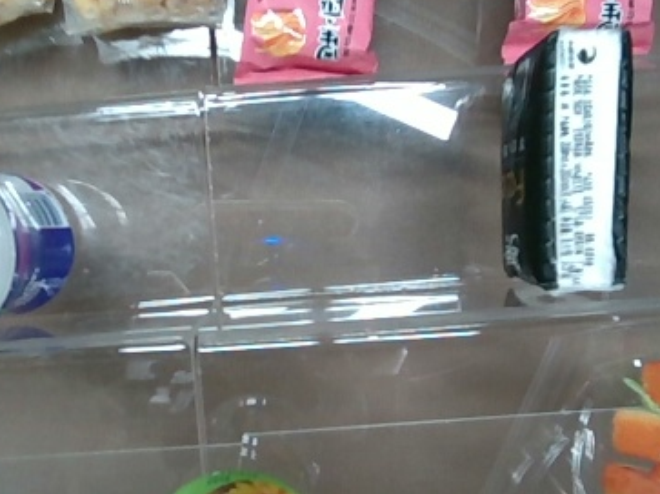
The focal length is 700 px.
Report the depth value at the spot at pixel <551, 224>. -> The spot at pixel <551, 224> sits about 21.0 centimeters away.
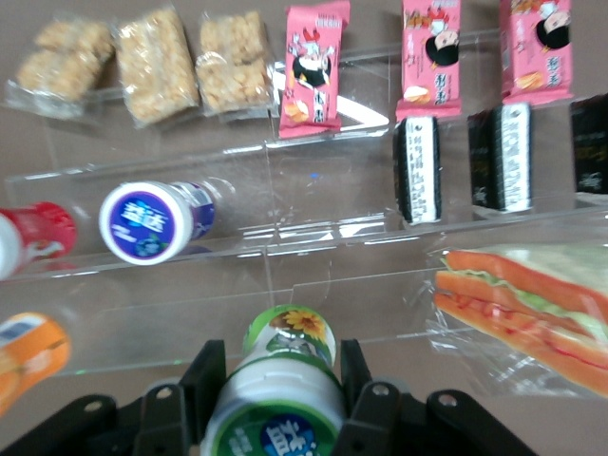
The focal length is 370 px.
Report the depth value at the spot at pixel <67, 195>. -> The spot at pixel <67, 195> sits about 41.0 centimeters away.
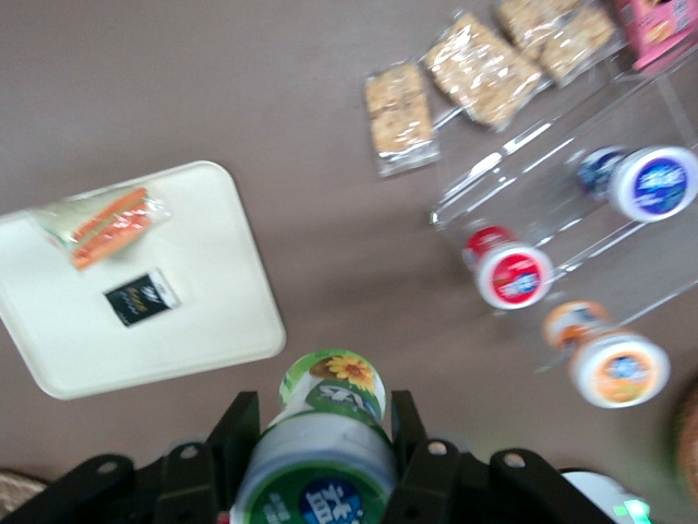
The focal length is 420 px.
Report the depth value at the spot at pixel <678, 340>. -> The spot at pixel <678, 340> sits about 53.2 centimeters away.
